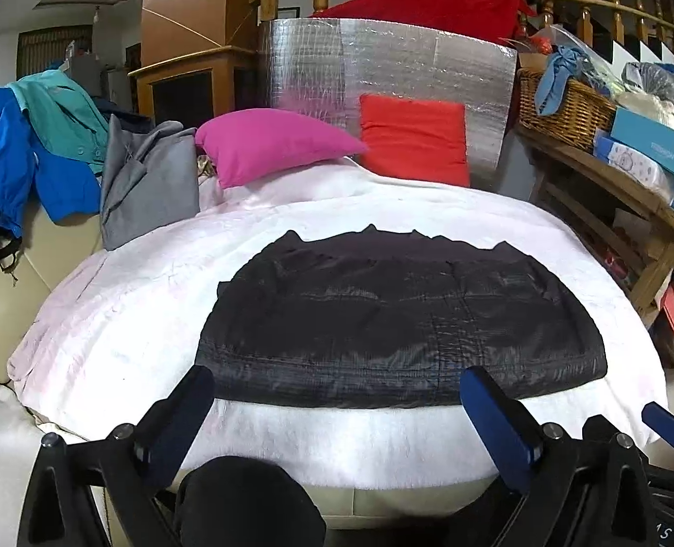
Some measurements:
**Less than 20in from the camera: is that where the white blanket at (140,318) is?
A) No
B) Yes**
B

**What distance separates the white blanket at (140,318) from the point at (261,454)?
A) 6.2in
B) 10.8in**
B

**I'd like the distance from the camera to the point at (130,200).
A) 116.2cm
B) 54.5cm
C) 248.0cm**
B

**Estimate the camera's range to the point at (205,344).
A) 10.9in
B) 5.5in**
A

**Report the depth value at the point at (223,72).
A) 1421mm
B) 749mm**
B

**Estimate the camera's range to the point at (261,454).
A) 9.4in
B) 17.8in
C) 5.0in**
A

